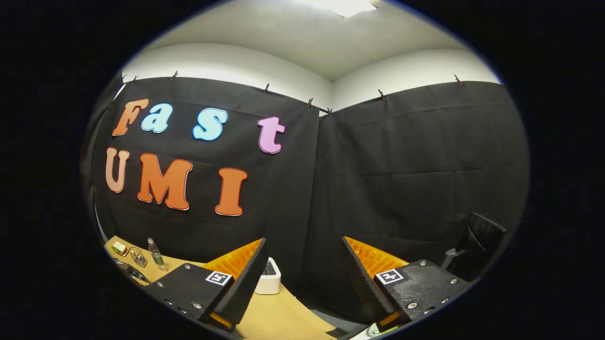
what depth is pixel column 196, row 250 at
(Unit: centimetres) Answer in a sentence.
Answer: In camera coordinates, pixel column 196, row 250 has a depth of 58 centimeters.
What's the depth to pixel column 330, row 245? (Unit: centimetres) Answer in a sentence.
Answer: Relative to the camera, pixel column 330, row 245 sits at a depth of 86 centimeters.
Which is nearer to us in this shot, pixel column 369, row 138 or pixel column 210, row 222? Answer in a sentence.
Answer: Of the two, pixel column 369, row 138 and pixel column 210, row 222, the one nearest the camera is pixel column 210, row 222.
What distance separates pixel column 250, row 111 from the camera? (Unit: centimetres) Answer in a sentence.
Answer: Along the camera's viewing axis, pixel column 250, row 111 is 83 centimeters out.
How far from the camera would you say pixel column 246, row 210 is? (Unit: centimetres) Answer in a sentence.
Answer: Along the camera's viewing axis, pixel column 246, row 210 is 78 centimeters out.
Estimate the distance between the camera and pixel column 223, row 208. (Unit: centimetres) Answer in a sentence.
Answer: The depth of pixel column 223, row 208 is 71 centimeters.
